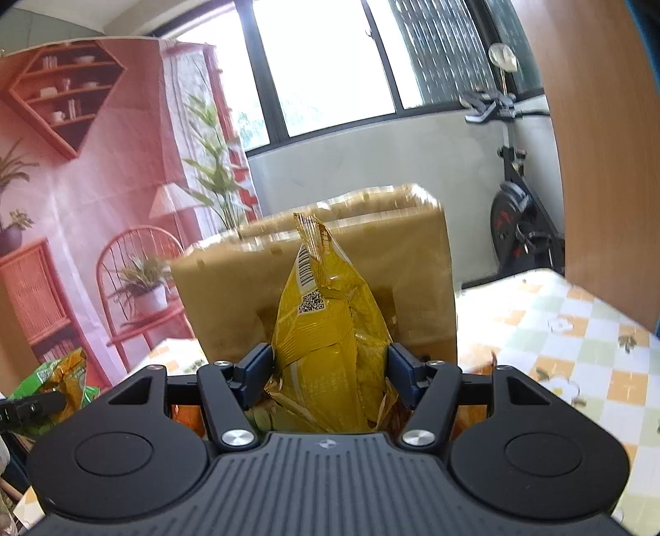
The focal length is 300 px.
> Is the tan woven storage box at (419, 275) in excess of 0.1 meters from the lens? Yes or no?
Yes
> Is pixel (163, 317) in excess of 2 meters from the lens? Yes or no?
No
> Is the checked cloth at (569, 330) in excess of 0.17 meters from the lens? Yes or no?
Yes
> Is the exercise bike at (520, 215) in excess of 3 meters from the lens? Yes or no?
No
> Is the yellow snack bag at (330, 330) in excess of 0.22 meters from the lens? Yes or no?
No
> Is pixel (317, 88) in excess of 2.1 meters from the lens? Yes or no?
No
